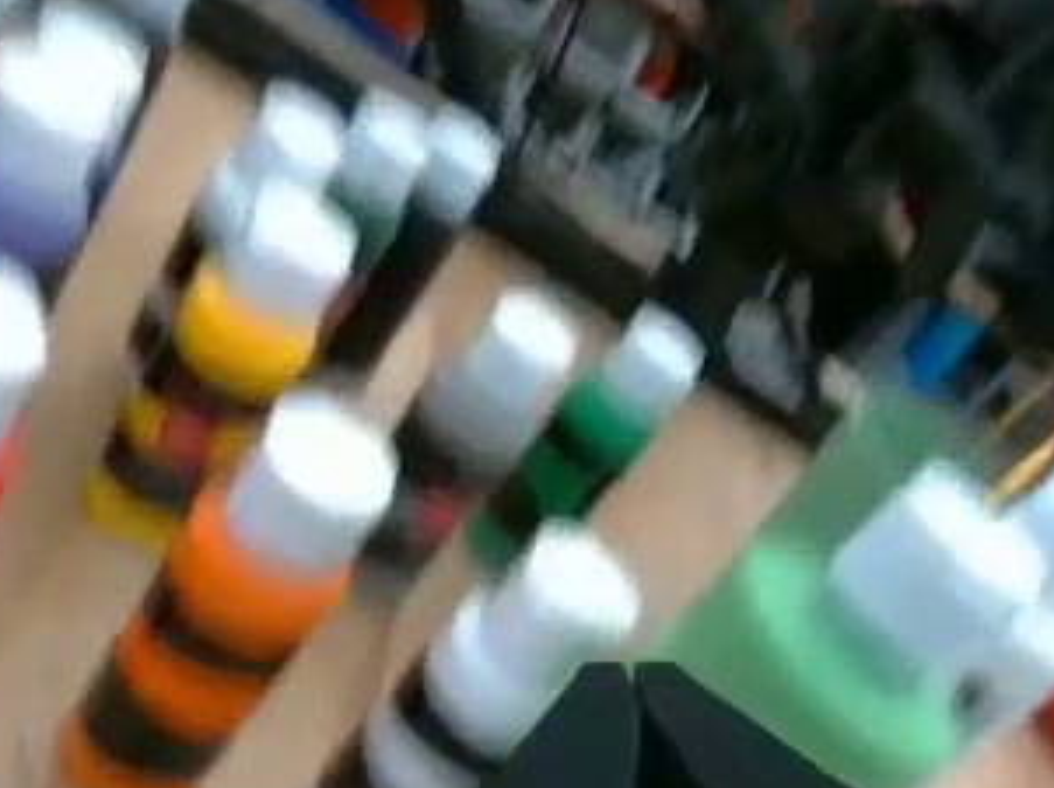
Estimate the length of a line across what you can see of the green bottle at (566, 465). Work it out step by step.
Physical span ≈ 10.4 cm
Edges: (484, 561), (686, 328)
Span in the image = √((686 − 484)² + (561 − 328)²) = 308 px
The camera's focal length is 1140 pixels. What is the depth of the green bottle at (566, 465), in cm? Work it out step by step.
Distance = focal length × physical span / span in the image = 1140 × 10.4 / 308 = 38.5 cm
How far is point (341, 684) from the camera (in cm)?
31.8
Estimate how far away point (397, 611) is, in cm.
35.4
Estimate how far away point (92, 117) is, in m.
0.251
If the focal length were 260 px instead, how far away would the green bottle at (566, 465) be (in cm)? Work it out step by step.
Distance = focal length × physical span / span in the image = 260 × 10.4 / 308 = 8.8 cm
